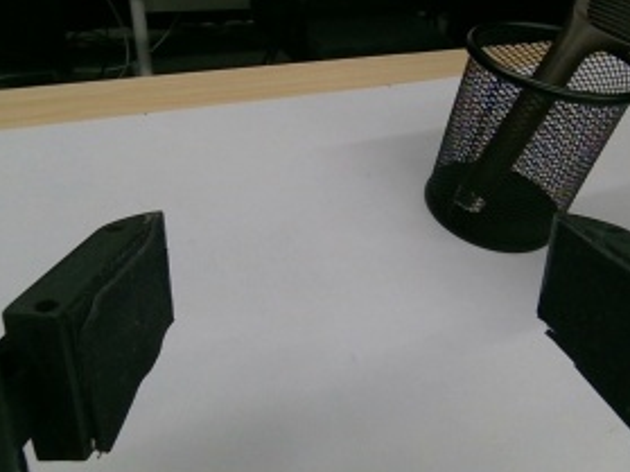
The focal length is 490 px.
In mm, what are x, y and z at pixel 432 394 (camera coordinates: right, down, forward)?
(50, 67, 206)

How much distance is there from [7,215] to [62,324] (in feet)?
0.760

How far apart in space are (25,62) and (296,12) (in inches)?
39.72

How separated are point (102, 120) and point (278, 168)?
12.7 centimetres

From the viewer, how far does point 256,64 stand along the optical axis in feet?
6.191

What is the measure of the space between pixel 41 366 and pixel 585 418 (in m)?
0.213

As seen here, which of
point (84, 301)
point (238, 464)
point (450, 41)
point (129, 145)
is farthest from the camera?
point (450, 41)

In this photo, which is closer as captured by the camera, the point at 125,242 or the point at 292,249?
the point at 125,242

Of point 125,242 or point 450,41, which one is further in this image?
point 450,41

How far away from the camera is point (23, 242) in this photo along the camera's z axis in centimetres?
24.5

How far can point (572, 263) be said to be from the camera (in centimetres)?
9.2

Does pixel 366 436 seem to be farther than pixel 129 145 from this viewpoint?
No

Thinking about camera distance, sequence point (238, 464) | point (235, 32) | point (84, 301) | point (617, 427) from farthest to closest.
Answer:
point (235, 32) → point (617, 427) → point (238, 464) → point (84, 301)

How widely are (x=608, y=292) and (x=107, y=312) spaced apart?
0.082 meters

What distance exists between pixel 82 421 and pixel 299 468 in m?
0.127

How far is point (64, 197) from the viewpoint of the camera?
0.273m

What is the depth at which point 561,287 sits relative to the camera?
0.314ft

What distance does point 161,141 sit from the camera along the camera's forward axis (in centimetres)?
32.3

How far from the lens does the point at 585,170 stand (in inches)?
9.72

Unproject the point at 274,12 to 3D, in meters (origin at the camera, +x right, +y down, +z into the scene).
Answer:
(-0.093, -0.513, 1.127)

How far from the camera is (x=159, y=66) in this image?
1.795 m

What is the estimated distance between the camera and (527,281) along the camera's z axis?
0.261 meters

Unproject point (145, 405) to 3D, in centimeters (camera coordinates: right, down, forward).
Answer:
(-6.6, 6.6, 19.1)
